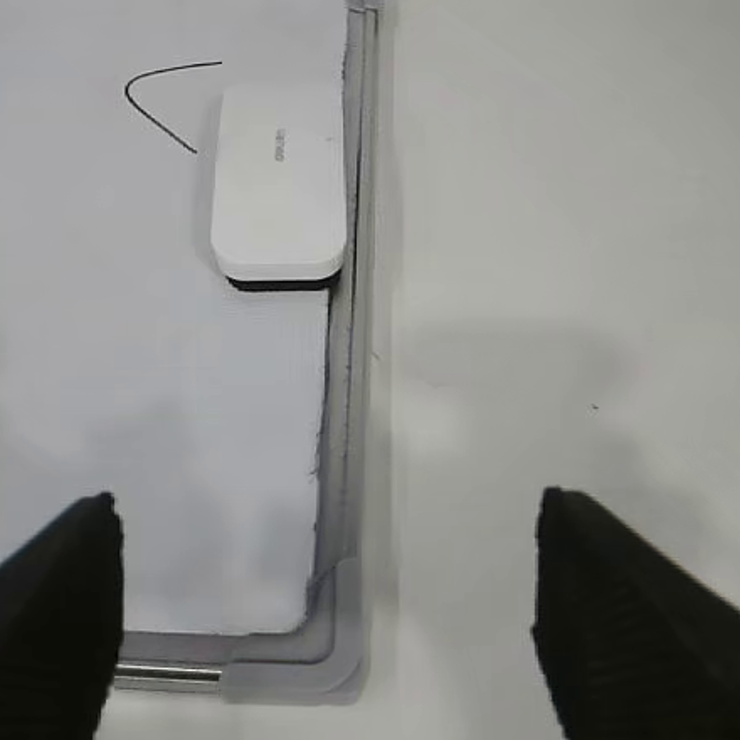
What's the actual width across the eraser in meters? The real-world width of the eraser is close to 0.061 m.
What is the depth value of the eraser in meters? The distance between the lens and the eraser is 0.396 m.
